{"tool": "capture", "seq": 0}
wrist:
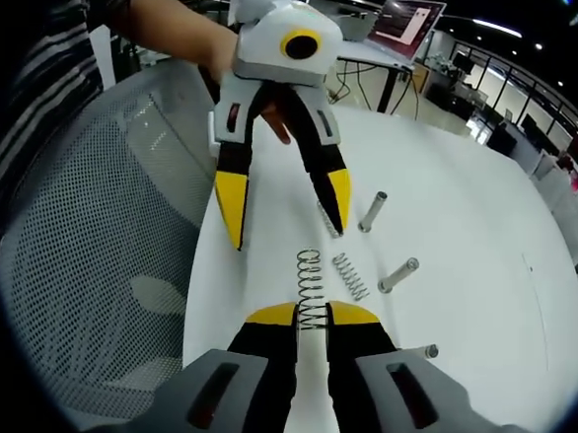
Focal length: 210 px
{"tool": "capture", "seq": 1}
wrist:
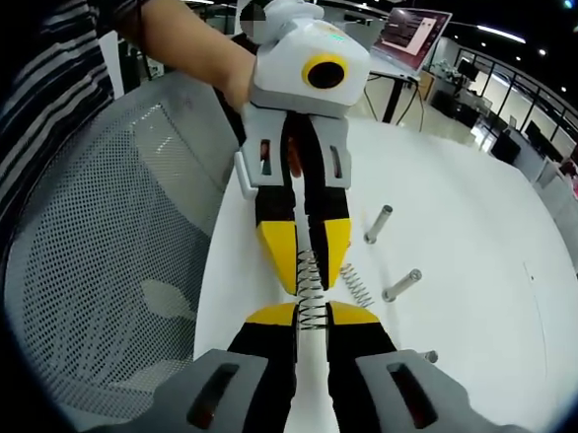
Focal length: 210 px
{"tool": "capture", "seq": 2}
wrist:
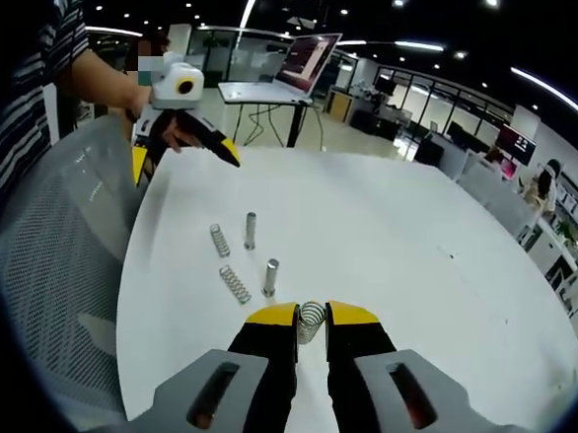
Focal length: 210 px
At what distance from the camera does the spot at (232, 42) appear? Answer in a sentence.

Along the camera's viewing axis, the spot at (232, 42) is 3.766 metres out.

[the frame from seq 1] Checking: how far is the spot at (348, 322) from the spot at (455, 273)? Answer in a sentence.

The 3D distance between the spot at (348, 322) and the spot at (455, 273) comes to 0.240 metres.

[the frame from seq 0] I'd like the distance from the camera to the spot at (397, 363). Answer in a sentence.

Measured from the camera, the spot at (397, 363) is 0.047 metres away.

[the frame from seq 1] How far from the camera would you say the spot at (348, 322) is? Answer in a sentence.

The spot at (348, 322) lies at roughly 0.083 metres from the camera.

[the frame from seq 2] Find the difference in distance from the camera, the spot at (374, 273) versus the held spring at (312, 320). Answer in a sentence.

How much farther the spot at (374, 273) is than the held spring at (312, 320) from the camera: 0.180 metres.

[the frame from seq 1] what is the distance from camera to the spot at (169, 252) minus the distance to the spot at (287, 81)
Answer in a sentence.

The range offset of the spot at (169, 252) beyond the spot at (287, 81) is 0.102 metres.

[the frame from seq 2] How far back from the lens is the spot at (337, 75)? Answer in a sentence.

Judging by eye, the spot at (337, 75) is 4.890 metres from the camera.

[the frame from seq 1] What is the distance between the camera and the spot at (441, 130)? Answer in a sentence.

The distance between the lens and the spot at (441, 130) is 2.636 metres.

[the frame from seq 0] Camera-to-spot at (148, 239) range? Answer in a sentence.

The estimated depth of the spot at (148, 239) from the camera is 0.189 metres.

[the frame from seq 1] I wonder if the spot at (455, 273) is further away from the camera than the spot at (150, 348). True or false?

true

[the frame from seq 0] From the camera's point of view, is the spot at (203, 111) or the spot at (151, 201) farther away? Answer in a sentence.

Of the spot at (151, 201) and the spot at (203, 111), the one farther from the camera is the spot at (203, 111).

